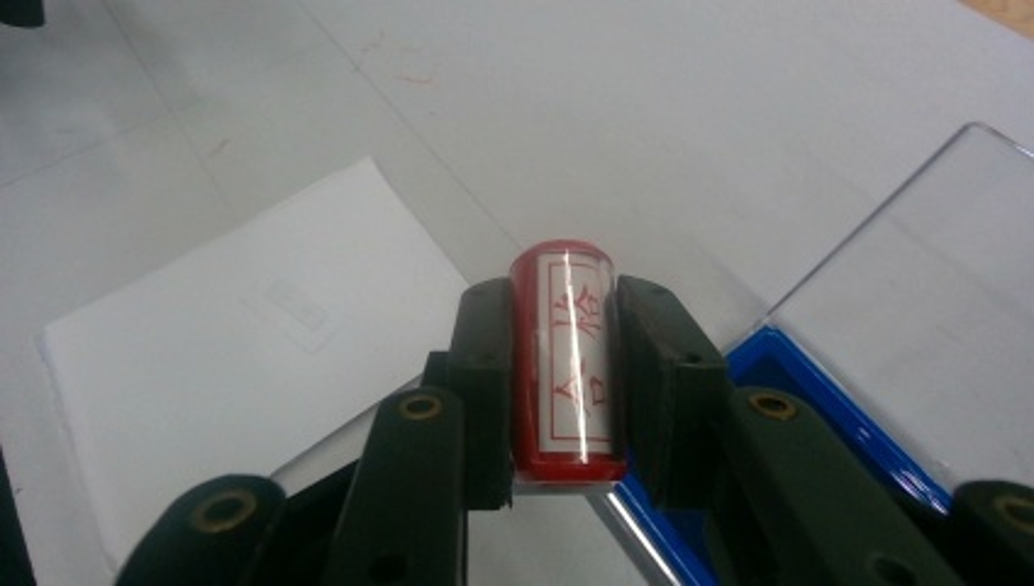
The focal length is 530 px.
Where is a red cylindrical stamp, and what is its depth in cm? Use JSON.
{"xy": [569, 438], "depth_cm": 8.7}
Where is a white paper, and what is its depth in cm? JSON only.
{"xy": [220, 362], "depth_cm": 20.0}
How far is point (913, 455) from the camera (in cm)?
18.2
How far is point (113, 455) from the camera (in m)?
0.18
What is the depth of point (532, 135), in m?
0.26
